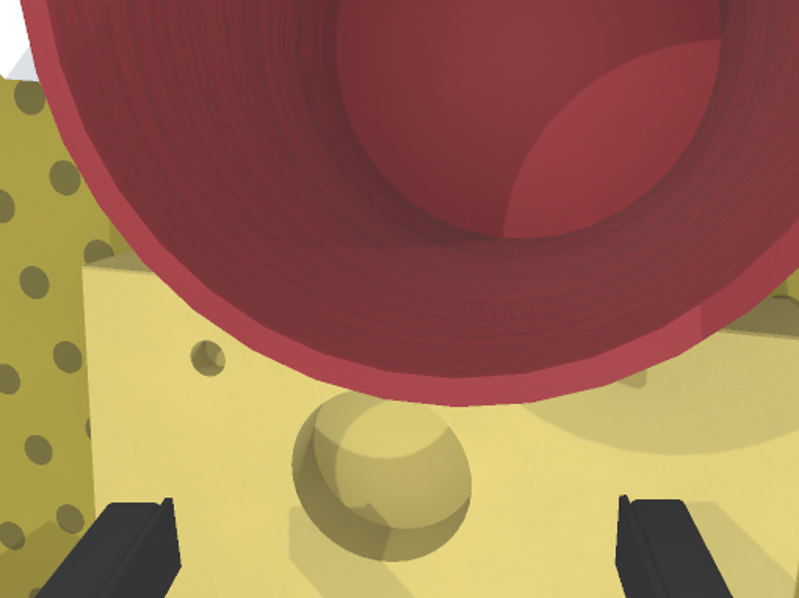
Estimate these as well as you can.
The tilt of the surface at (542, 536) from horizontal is 0°.
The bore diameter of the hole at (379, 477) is 3.7 cm.
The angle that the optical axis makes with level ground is 68°.
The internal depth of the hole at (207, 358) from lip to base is 0.6 cm.
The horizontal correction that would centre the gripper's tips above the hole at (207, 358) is 5.0 cm.
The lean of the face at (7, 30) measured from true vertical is 90°.
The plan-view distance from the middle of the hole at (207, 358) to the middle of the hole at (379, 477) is 4.2 cm.
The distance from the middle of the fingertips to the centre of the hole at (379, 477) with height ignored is 1.2 cm.
